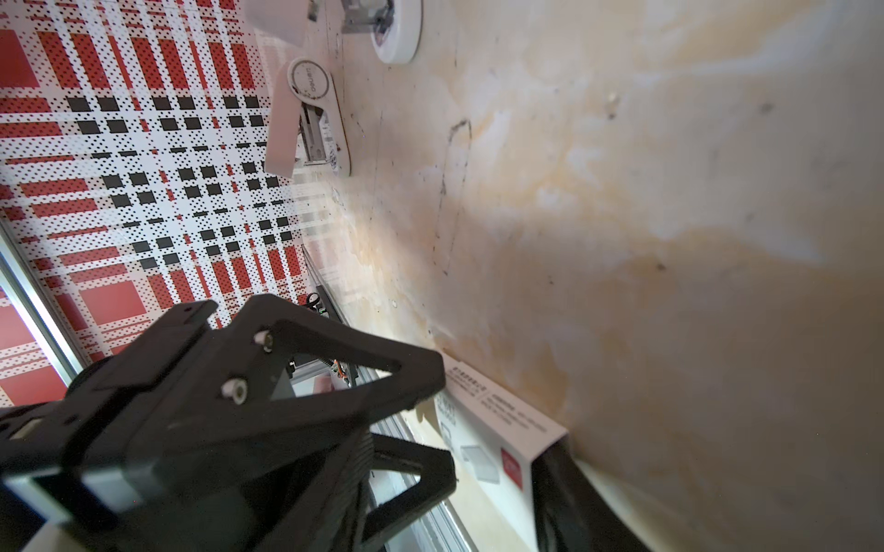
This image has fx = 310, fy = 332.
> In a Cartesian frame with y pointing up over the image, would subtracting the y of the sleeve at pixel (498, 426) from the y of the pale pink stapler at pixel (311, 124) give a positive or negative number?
Positive.
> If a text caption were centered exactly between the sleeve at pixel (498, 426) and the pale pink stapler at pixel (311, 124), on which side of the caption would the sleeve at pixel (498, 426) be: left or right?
Right.
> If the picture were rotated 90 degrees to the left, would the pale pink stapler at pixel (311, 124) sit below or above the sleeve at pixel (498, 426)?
Below.
